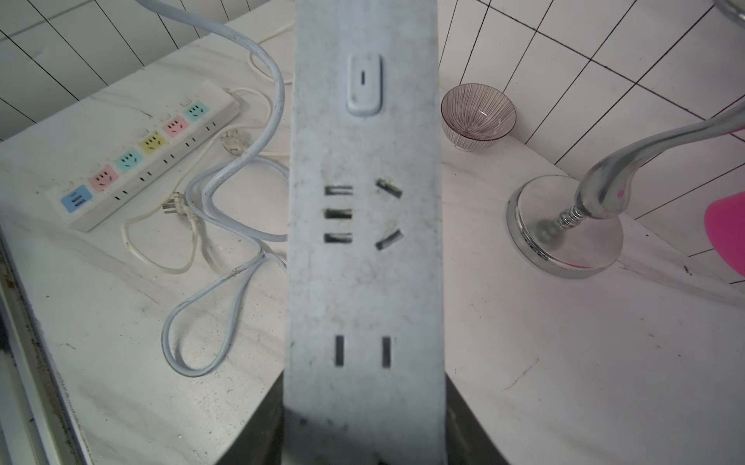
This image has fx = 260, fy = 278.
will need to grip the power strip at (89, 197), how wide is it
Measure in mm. It measures about 70 mm.
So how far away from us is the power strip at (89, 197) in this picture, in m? Maybe 0.373 m.
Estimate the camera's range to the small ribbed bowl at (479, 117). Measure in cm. It's about 44.4 cm away.
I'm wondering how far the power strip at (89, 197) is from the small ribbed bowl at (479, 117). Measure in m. It's about 0.612 m.
